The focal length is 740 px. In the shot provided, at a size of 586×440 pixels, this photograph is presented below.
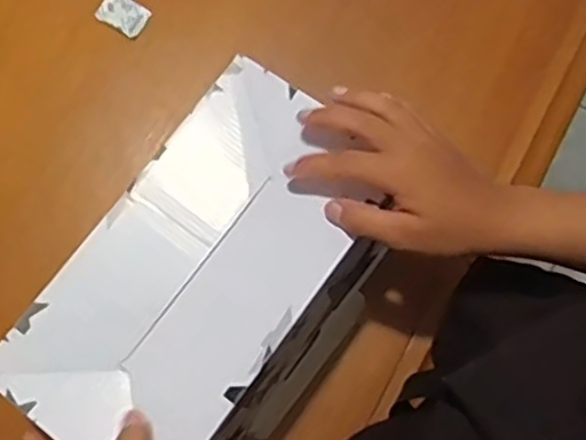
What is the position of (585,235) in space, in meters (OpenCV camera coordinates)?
(0.171, 0.009, 0.436)

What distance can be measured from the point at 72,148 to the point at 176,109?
94mm

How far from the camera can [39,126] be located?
628mm

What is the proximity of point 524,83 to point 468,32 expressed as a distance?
0.06m

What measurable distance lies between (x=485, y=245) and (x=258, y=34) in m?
0.29

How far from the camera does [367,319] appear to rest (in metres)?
0.58

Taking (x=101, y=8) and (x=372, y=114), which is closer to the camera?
(x=372, y=114)

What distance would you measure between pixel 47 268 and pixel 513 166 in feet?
1.28

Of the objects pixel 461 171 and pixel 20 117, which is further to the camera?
pixel 20 117

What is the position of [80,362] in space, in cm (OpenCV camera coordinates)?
(-13.8, 9.3, 47.8)

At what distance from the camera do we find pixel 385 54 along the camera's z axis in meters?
0.63

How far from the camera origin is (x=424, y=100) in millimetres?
626

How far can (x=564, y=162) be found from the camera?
1.48 meters

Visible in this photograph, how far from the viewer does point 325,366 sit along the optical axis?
57.3 centimetres

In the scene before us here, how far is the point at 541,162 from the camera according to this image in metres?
0.62

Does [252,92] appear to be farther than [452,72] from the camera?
No

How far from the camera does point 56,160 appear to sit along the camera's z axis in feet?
2.04

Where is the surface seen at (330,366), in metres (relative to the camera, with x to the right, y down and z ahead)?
(0.029, 0.114, 0.573)

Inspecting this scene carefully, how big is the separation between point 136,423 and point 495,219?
249 mm

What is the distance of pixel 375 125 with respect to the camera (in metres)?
0.47

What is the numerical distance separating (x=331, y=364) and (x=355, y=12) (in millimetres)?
295
